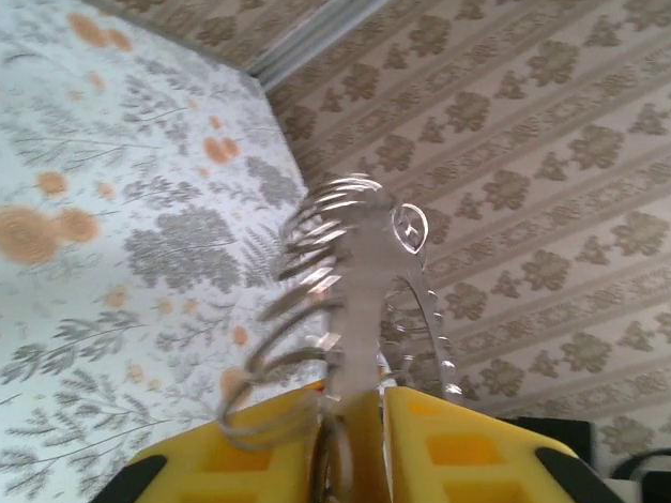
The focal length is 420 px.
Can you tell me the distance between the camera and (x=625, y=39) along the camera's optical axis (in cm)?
57.8

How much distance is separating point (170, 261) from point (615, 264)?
2.018 ft

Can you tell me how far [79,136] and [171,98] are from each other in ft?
0.546

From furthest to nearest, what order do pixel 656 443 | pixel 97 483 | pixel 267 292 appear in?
pixel 656 443 > pixel 267 292 > pixel 97 483

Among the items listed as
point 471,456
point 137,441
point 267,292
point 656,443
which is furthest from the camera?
point 656,443

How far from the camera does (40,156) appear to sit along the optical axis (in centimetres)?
34.0

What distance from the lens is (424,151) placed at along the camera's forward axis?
2.316 ft

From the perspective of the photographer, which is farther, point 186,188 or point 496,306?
point 496,306

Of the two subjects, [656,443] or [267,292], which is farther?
[656,443]

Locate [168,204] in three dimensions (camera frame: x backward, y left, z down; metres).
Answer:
(-0.438, 0.175, -0.049)

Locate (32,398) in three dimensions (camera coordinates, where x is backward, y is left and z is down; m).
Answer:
(-0.265, 0.193, 0.094)

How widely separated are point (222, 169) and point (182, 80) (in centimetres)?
13.4

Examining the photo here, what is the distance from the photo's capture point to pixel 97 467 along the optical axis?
27.9cm

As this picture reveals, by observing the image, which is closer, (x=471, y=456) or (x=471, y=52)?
(x=471, y=456)

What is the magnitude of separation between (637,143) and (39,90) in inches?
28.58

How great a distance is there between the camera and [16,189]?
31.2 centimetres

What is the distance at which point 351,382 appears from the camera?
81 mm

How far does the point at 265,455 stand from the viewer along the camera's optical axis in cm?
7.0

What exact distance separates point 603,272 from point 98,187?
2.196 ft

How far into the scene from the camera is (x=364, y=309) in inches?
3.60

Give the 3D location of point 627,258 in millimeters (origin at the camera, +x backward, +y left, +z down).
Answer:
(-605, -433, 10)

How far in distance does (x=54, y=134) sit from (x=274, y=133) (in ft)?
1.340

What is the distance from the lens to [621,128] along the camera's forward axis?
1.939ft
